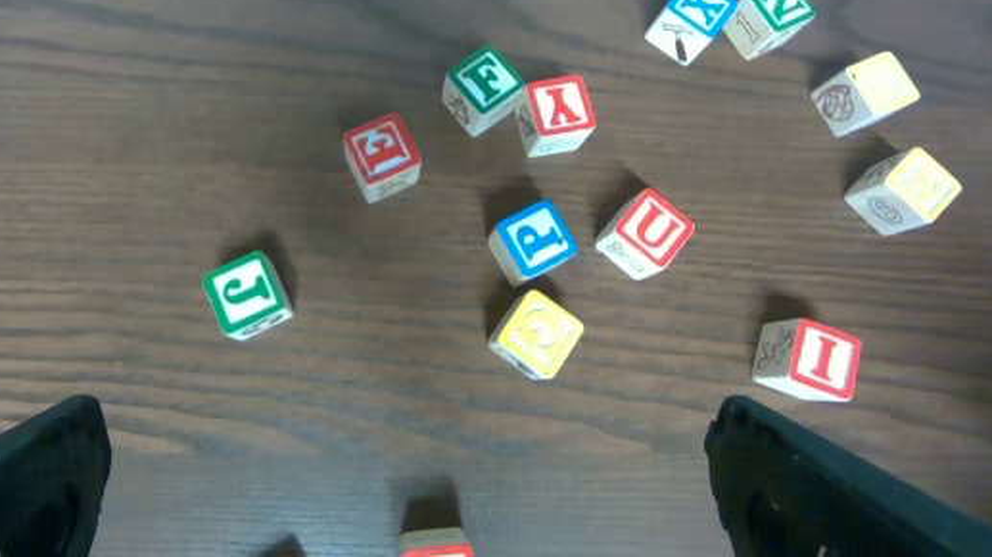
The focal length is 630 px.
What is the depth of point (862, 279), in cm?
32.8
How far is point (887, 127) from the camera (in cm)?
35.2
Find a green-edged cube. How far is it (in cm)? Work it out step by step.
Position in the image: (248, 296)
Endpoints: (230, 264), (263, 331)
Size in pixels = sqrt((263 - 230)^2 + (331 - 264)^2) = 75 px
True size ≈ 3.5 cm
Depth = focal length * true size / size in pixels = 630 * 3.5 / 75 = 29.4 cm
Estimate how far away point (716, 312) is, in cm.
32.0
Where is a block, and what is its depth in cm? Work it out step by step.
Position in the image: (806, 363)
Endpoints: (799, 398), (815, 323)
Size in pixels = sqrt((815 - 799)^2 + (398 - 323)^2) = 77 px
True size ≈ 3.7 cm
Depth = focal length * true size / size in pixels = 630 * 3.7 / 77 = 30.3 cm
